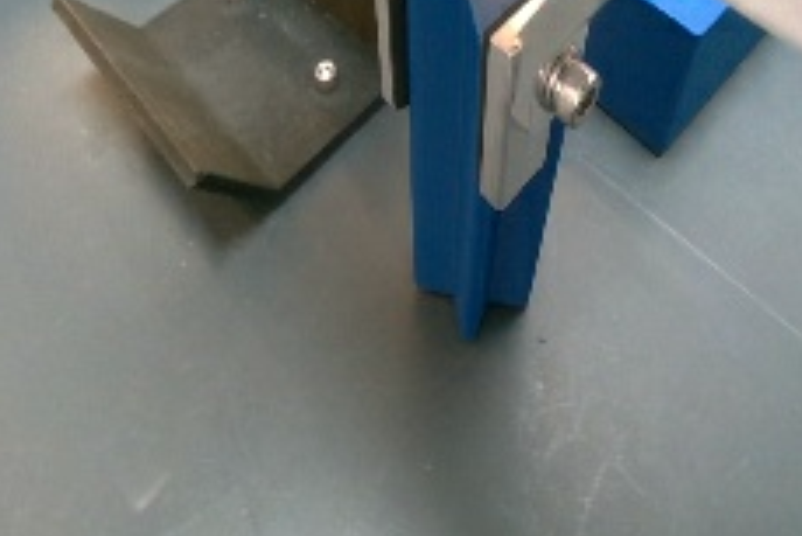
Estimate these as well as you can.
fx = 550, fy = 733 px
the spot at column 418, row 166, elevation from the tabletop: 5 cm
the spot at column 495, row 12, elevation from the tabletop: 10 cm
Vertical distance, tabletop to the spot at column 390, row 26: 9 cm
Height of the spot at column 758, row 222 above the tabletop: 0 cm
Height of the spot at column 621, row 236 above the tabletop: 0 cm
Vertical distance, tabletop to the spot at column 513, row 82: 10 cm
